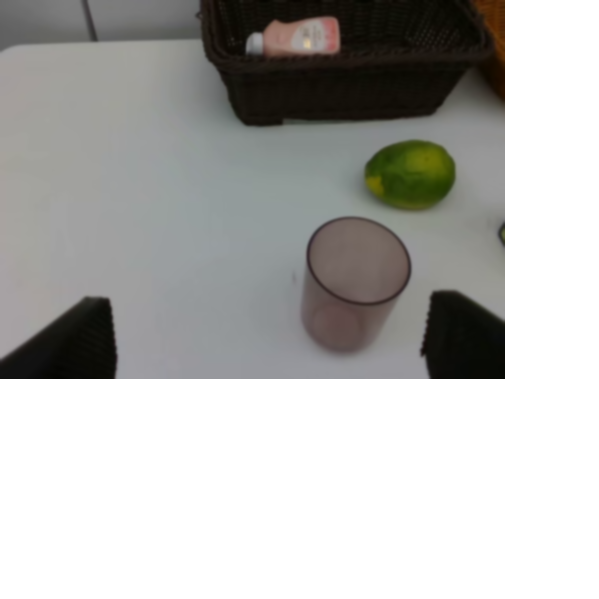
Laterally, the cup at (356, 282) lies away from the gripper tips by 0.087 m to the right.
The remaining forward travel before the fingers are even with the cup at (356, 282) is 0.199 m.
